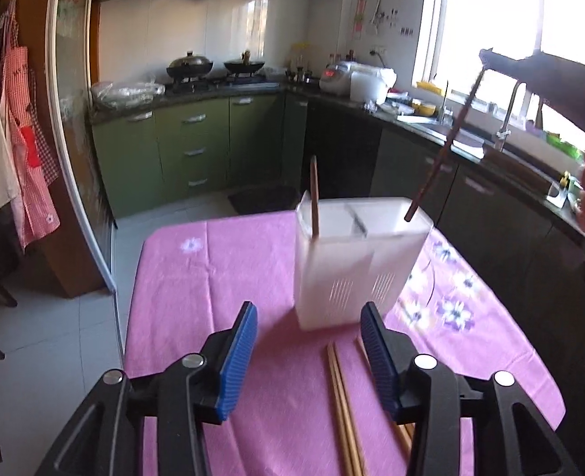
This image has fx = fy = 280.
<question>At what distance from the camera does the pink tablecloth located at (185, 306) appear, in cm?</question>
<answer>~36.1 centimetres.</answer>
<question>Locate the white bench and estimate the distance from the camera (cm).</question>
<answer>No white bench in view.</answer>
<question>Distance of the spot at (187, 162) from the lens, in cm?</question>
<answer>~164.3 centimetres.</answer>
